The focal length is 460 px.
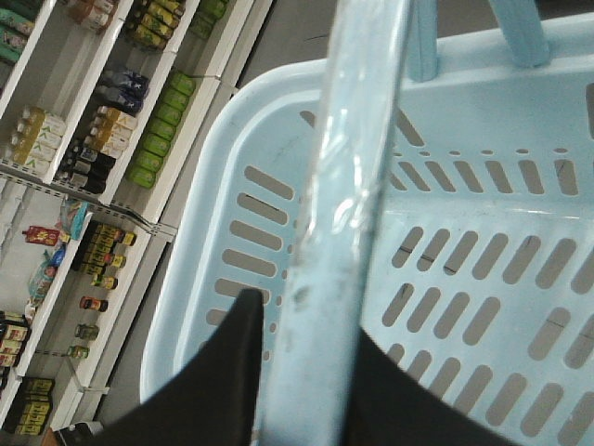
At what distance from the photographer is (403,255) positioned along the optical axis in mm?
325

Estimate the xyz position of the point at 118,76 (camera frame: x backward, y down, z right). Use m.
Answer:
(-2.361, -0.650, -0.867)

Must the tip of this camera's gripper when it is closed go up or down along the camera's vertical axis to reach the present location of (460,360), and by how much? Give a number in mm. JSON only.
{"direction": "down", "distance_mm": 65}

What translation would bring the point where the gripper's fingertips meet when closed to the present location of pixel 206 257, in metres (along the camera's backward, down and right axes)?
(-0.135, 0.000, -0.045)

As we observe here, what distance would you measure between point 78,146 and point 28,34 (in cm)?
55.5

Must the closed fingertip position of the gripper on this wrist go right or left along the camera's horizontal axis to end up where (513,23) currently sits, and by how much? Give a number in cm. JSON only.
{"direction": "right", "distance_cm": 7.8}

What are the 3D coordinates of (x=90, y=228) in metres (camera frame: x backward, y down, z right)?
(-2.574, 0.136, -1.100)

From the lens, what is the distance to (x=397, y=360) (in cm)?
30.3

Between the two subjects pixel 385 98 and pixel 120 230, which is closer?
pixel 385 98

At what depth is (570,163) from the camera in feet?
0.77

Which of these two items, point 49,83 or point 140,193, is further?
point 140,193

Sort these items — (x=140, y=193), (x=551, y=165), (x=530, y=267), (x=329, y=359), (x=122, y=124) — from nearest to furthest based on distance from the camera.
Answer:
(x=329, y=359)
(x=551, y=165)
(x=530, y=267)
(x=122, y=124)
(x=140, y=193)

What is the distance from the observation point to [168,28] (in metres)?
2.45

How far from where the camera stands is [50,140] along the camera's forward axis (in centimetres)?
218.1

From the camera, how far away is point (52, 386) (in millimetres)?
2655

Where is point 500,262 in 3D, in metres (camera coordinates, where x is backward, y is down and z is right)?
(-0.285, 0.036, 0.131)

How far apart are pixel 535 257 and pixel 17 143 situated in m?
2.33

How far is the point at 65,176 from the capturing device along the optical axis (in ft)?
7.65

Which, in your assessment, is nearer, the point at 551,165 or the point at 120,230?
the point at 551,165

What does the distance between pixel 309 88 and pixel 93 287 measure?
274.5 centimetres

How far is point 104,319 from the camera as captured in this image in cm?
250.1

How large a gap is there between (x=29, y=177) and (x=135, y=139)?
59.2cm

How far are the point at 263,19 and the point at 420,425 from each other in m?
2.77

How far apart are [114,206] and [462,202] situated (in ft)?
8.70

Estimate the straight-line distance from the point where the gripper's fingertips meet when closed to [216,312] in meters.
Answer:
0.15

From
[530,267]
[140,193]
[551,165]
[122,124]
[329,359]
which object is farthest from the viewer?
[140,193]

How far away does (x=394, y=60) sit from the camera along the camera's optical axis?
8.1 centimetres
